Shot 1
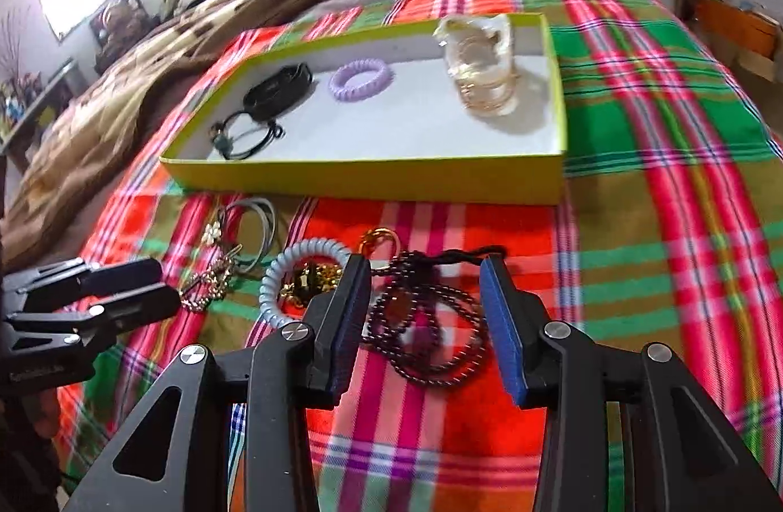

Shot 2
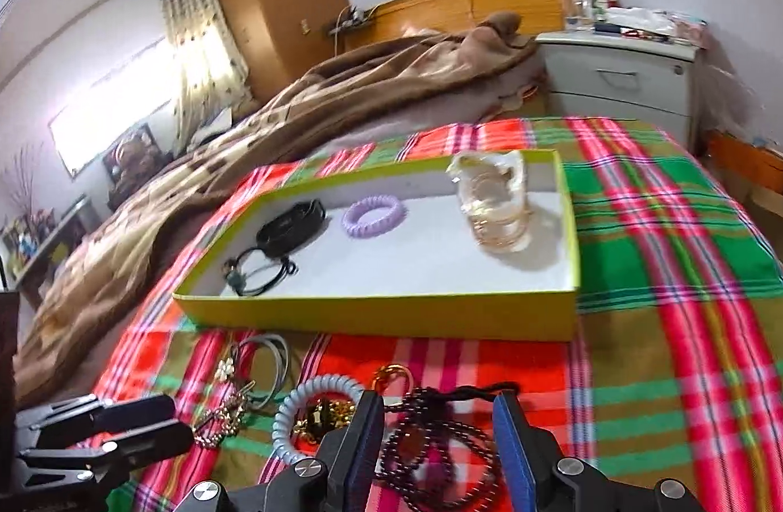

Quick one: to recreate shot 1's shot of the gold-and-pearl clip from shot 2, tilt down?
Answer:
yes
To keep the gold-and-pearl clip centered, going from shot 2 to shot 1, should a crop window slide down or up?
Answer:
up
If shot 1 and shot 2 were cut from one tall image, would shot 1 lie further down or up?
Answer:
down
